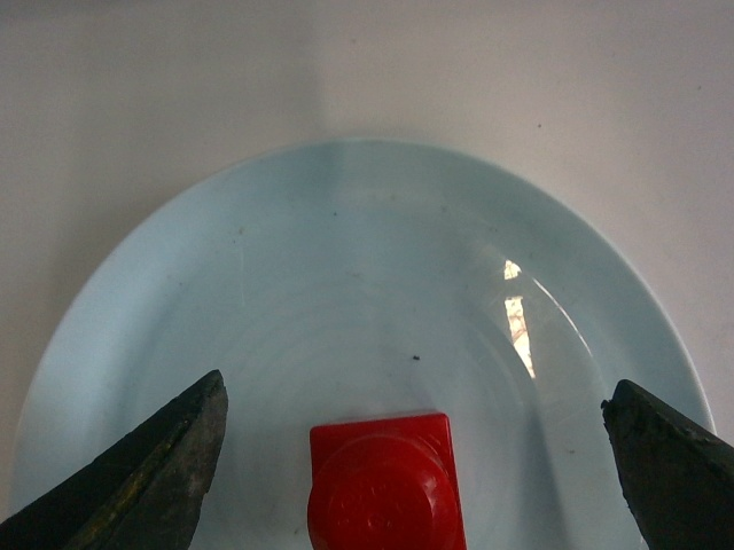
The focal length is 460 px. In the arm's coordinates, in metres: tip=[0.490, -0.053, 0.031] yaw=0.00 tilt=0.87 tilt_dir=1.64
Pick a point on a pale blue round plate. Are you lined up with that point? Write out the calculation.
Pale blue round plate: at (345, 264)
Where the gripper would land if lowered vertically: (416, 401)
Offset right in the image ≈ -0.022 m
Offset up in the image ≈ 0.043 m
Image right, in the arm's axes = (cos(yaw), sin(yaw)) = (cos(0.00), sin(0.00)) = (1.000, 0.000)
Image up, in the arm's axes = (-sin(yaw), cos(yaw)) = (0.000, 1.000)
Move = offset right × image right + offset up × image up = -0.022 × (1.000, 0.000) + 0.043 × (0.000, 1.000) = (-0.022, 0.043) m
Target = tip + move = (0.490, -0.053) + (-0.022, 0.043) = (0.468, -0.010) m
Distance to move = √((-0.022)² + 0.043²) = 0.048 m
Lined up (within 0.02 m)? 0.048 ≥ 0.02, so no
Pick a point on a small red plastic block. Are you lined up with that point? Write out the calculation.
Small red plastic block: at (387, 482)
Where the gripper would land if lowered vertically: (416, 401)
Offset right in the image ≈ -0.006 m
Offset up in the image ≈ -0.018 m
Image right, in the arm's axes = (cos(yaw), sin(yaw)) = (cos(0.00), sin(0.00)) = (1.000, 0.000)
Image up, in the arm's axes = (-sin(yaw), cos(yaw)) = (0.000, 1.000)
Move = offset right × image right + offset up × image up = -0.006 × (1.000, 0.000) + (-0.018) × (0.000, 1.000) = (-0.006, -0.018) m
Target = tip + move = (0.490, -0.053) + (-0.006, -0.018) = (0.484, -0.071) m
Distance to move = √((-0.006)² + (-0.018)²) = 0.019 m
Lined up (within 0.02 m)? 0.019 < 0.02, so yes
